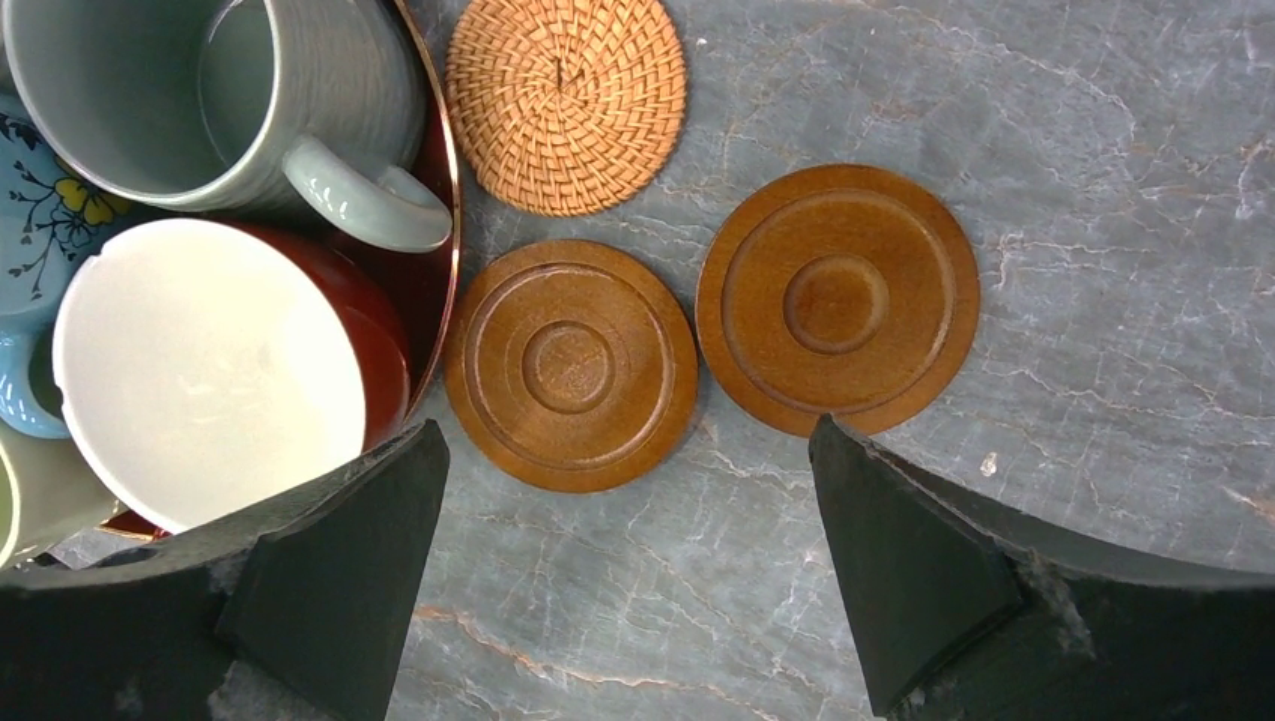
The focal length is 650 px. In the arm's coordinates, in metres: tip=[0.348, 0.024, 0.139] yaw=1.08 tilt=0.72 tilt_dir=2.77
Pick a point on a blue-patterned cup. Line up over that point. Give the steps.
Blue-patterned cup: at (59, 217)
Spot straight below the gripper: (661, 351)
Gap right in the picture ≈ -0.184 m
Gap up in the picture ≈ 0.053 m
Picture right, in the arm's axes = (cos(yaw), sin(yaw)) = (cos(1.08), sin(1.08)) = (0.471, 0.882)
Picture up, in the arm's axes = (-sin(yaw), cos(yaw)) = (-0.882, 0.471)
Move = gap right · picture right + gap up · picture up = -0.184 · (0.471, 0.882) + 0.053 · (-0.882, 0.471) = (-0.133, -0.137) m
New position = tip + move = (0.348, 0.024) + (-0.133, -0.137) = (0.215, -0.113) m
Distance to move = √((-0.133)² + (-0.137)²) = 0.191 m
Lined up before moving (within 0.02 m)? 0.191 ≥ 0.02, so no
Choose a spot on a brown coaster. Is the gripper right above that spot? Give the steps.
Brown coaster: at (838, 278)
Spot straight below the gripper: (661, 351)
Gap right in the picture ≈ 0.070 m
Gap up in the picture ≈ 0.030 m
Picture right, in the arm's axes = (cos(yaw), sin(yaw)) = (cos(1.08), sin(1.08)) = (0.471, 0.882)
Picture up, in the arm's axes = (-sin(yaw), cos(yaw)) = (-0.882, 0.471)
Move = gap right · picture right + gap up · picture up = 0.070 · (0.471, 0.882) + 0.030 · (-0.882, 0.471) = (0.007, 0.076) m
New position = tip + move = (0.348, 0.024) + (0.007, 0.076) = (0.355, 0.100) m
Distance to move = √(0.007² + 0.076²) = 0.076 m
Lined up (within 0.02 m)? 0.076 ≥ 0.02, so no
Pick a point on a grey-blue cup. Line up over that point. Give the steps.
Grey-blue cup: at (227, 105)
Spot straight below the gripper: (661, 351)
Gap right in the picture ≈ -0.183 m
Gap up in the picture ≈ 0.102 m
Picture right, in the arm's axes = (cos(yaw), sin(yaw)) = (cos(1.08), sin(1.08)) = (0.471, 0.882)
Picture up, in the arm's axes = (-sin(yaw), cos(yaw)) = (-0.882, 0.471)
Move = gap right · picture right + gap up · picture up = -0.183 · (0.471, 0.882) + 0.102 · (-0.882, 0.471) = (-0.176, -0.113) m
New position = tip + move = (0.348, 0.024) + (-0.176, -0.113) = (0.172, -0.089) m
Distance to move = √((-0.176)² + (-0.113)²) = 0.209 m
Lined up before moving (within 0.02 m)? 0.209 ≥ 0.02, so no
